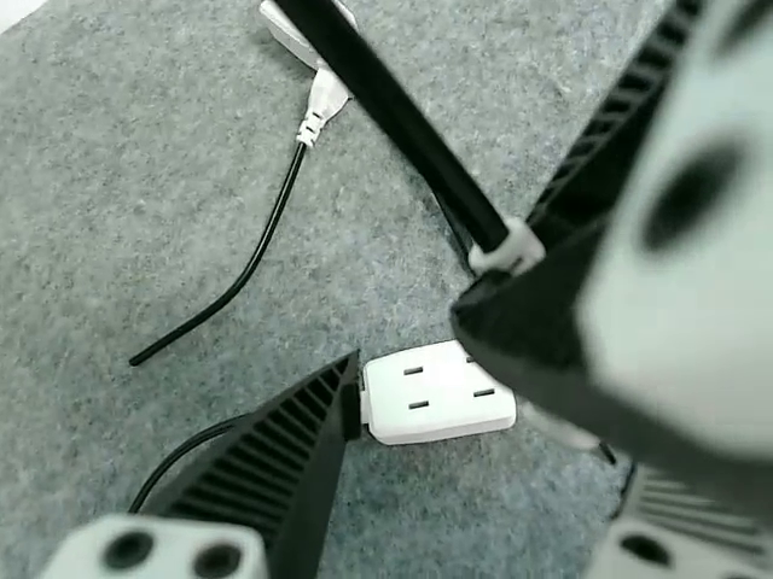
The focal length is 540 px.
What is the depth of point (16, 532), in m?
0.22
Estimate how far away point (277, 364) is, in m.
0.22
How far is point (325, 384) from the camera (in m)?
0.11
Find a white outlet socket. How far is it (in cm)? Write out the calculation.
Location: (435, 396)
Edges: (427, 345), (443, 439)
Apparent size = √((443 − 427)² + (439 − 345)²) = 95 px
Real size ≈ 3.2 cm
Distance = focal length × real size ÷ apparent size = 540 × 3.2 ÷ 95 = 18.2 cm
